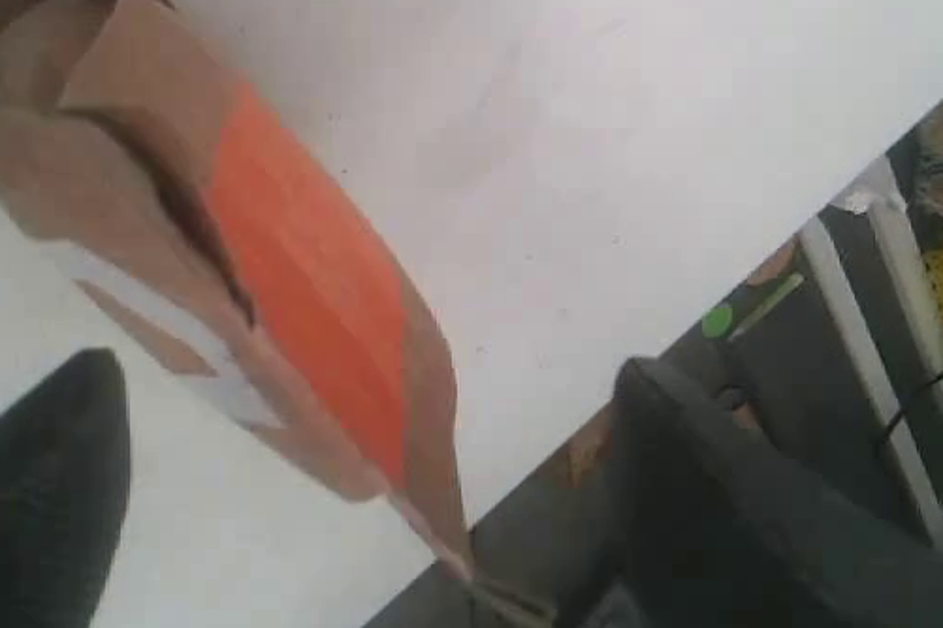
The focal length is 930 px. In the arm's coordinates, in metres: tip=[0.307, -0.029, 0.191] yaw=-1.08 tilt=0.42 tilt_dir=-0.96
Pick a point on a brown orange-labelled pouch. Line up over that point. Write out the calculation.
Brown orange-labelled pouch: pixel (258, 256)
Going straight down, the gripper lands at: (297, 338)
Offset right in the image ≈ -0.003 m
Offset up in the image ≈ 0.009 m
Image right, in the arm's axes = (cos(yaw), sin(yaw)) = (cos(-1.08), sin(-1.08)) = (0.471, -0.882)
Image up, in the arm's axes = (-sin(yaw), cos(yaw)) = (0.882, 0.471)
Move = offset right · image right + offset up · image up = -0.003 · (0.471, -0.882) + 0.009 · (0.882, 0.471) = (0.007, 0.007) m
New position = tip + move = (0.307, -0.029) + (0.007, 0.007) = (0.314, -0.022) m
Length of the move = √(0.007² + 0.007²) = 0.010 m
Lined up already (within 0.02 m)? 0.010 < 0.02, so yes
